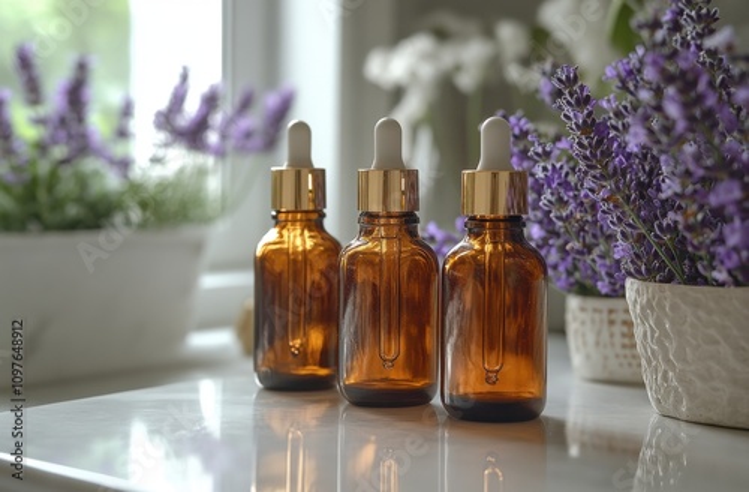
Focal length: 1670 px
<question>How far does the amber glass dropper bottle @ (495, 297) lie from the point of view of this shot? No need to be exact.</question>
<answer>Roughly 23 inches</answer>
<question>How far does the camera sit from the gold bottle cap @ (495, 176)? No need to be exact.</question>
<answer>Roughly 23 inches</answer>
<question>Compute the real length of the amber glass dropper bottle @ (495, 297). No need to be exact.</question>
<answer>Roughly 4 inches</answer>
<question>teleop here, will the amber glass dropper bottle @ (495, 297) fit between the pads at 0.6 inches open?</question>
<answer>No</answer>
